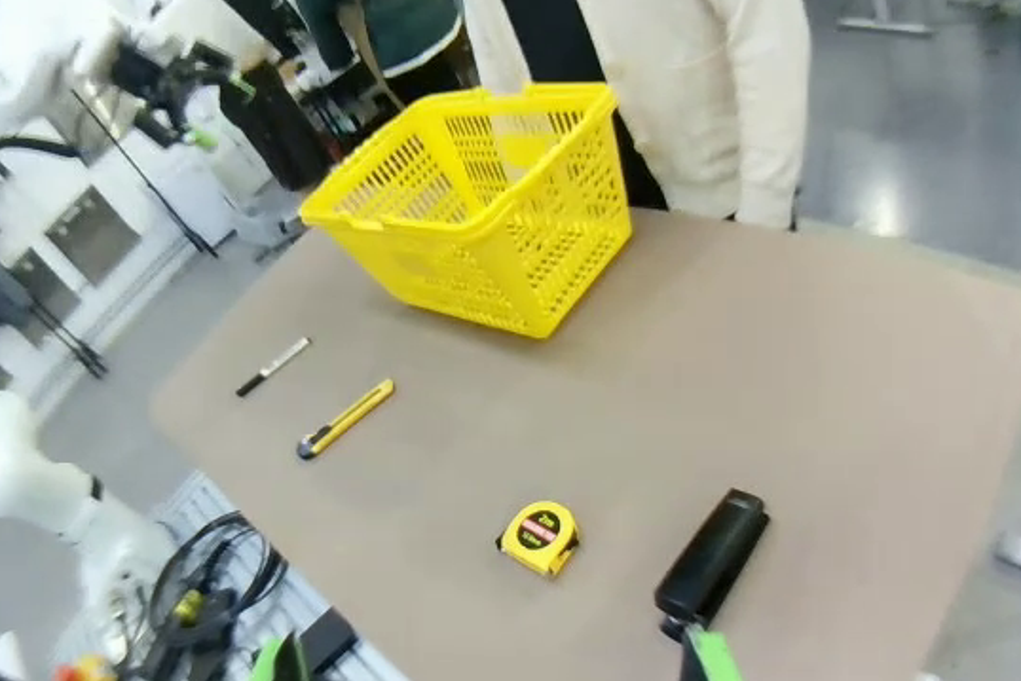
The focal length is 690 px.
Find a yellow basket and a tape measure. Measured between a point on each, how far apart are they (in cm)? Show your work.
Yellow basket: pixel (452, 167), depth ≈ 91.8 cm
Tape measure: pixel (541, 537), depth ≈ 56.6 cm
Offset across the image ≈ 46.9 cm
Depth offset = 91.8 - 56.6 = 35.2 cm
Distance = √(offset across the image² + depth offset²) = √(46.9² + 35.2²) = 58.6 cm
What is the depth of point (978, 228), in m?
1.637
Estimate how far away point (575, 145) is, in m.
0.632
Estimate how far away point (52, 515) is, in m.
0.885
